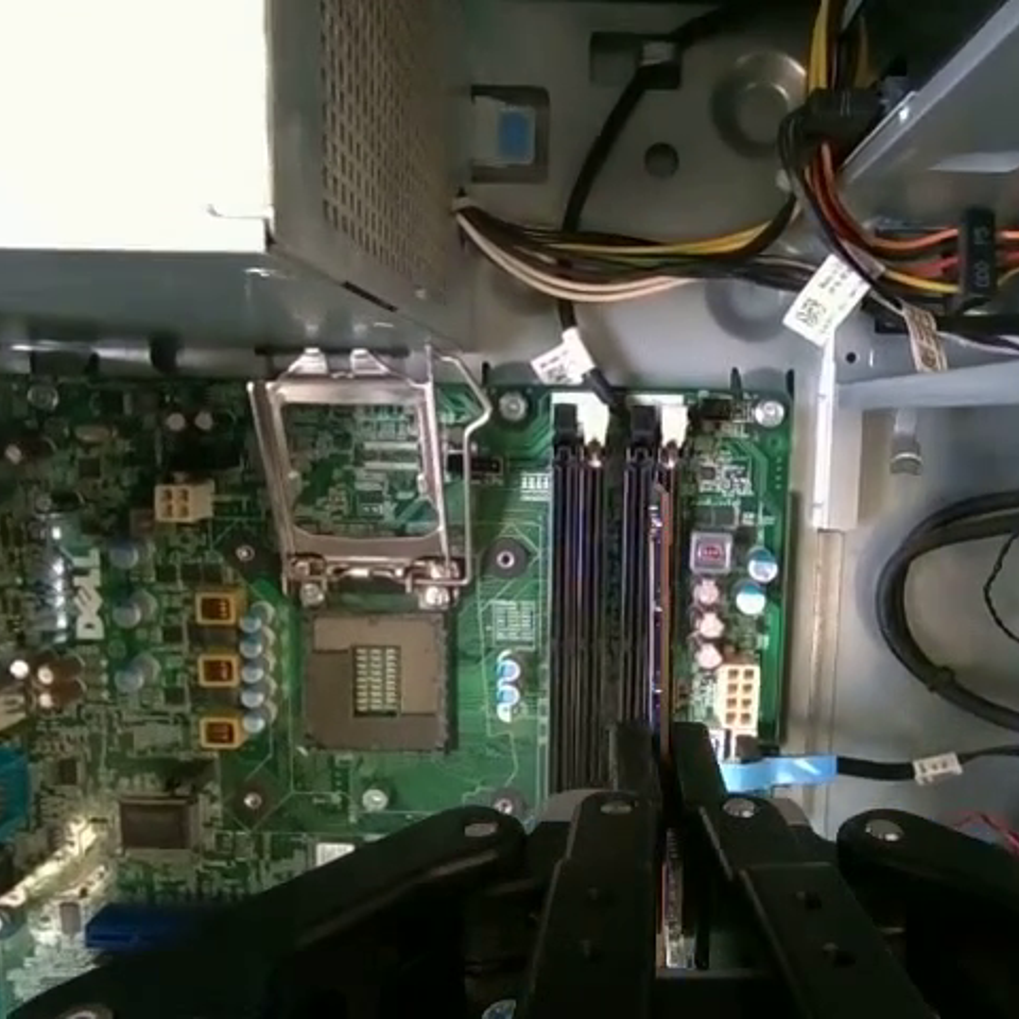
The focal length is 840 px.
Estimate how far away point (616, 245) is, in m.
0.230
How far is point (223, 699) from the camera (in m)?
0.244
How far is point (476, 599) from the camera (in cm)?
24.3
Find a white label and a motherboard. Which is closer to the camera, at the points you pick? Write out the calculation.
White label: at (835, 291), depth ≈ 20.8 cm
Motherboard: at (253, 625), depth ≈ 23.5 cm
Depths: 20.8 < 23.5
Closer: white label
